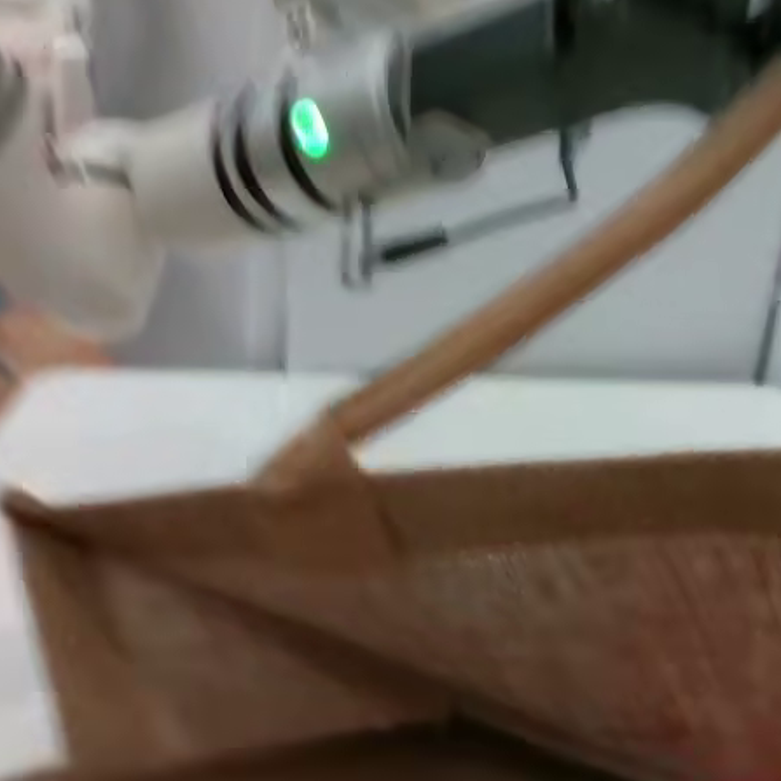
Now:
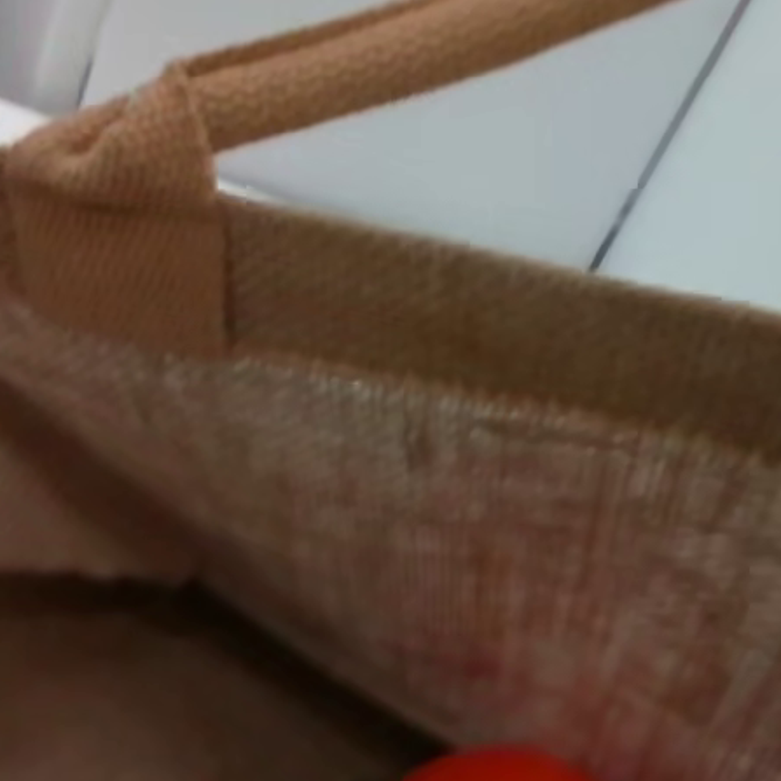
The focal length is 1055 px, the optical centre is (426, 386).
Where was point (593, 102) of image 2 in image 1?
[709, 238]
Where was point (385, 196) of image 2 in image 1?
[556, 374]
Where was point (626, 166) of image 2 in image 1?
[760, 280]
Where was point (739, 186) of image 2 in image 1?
out of view
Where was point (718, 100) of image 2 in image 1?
out of view
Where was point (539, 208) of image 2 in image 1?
[694, 340]
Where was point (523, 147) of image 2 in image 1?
[661, 295]
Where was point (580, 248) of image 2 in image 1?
[745, 362]
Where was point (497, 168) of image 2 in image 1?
[645, 319]
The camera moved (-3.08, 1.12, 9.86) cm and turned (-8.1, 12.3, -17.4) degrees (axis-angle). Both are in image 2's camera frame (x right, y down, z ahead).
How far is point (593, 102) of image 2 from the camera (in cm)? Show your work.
Same point in image 1: (709, 238)
Lens distortion: small
Without the rotation = (709, 238) rotated by (8.1, -12.3, 17.4) degrees = (536, 150)
Disparity in x = 536 - 593 = -57 px
Pixels from centre = 536 - 426 = 110 px
Depth = (focal length * move right - pixels from centre * move ahead) / disparity = (1055 * (-3.08) - 110 * 9.86) / (-57) = (-3249.4 - 1084.6) / (-57) = -4334 / (-57) = 76.0 cm
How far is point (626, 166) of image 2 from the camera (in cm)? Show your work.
Same point in image 1: (760, 280)
Lens distortion: small
Without the rotation = (760, 280) rotated by (8.1, -12.3, 17.4) degrees = (568, 206)
Disparity in x = 568 - 626 = -58 px
Pixels from centre = 568 - 426 = 142 px
Depth = (focal length * move right - pixels from centre * move ahead) / disparity = (1055 * (-3.08) - 142 * 9.86) / (-58) = (-3249.4 - 1400.12) / (-58) = -4649.52 / (-58) = 80.2 cm
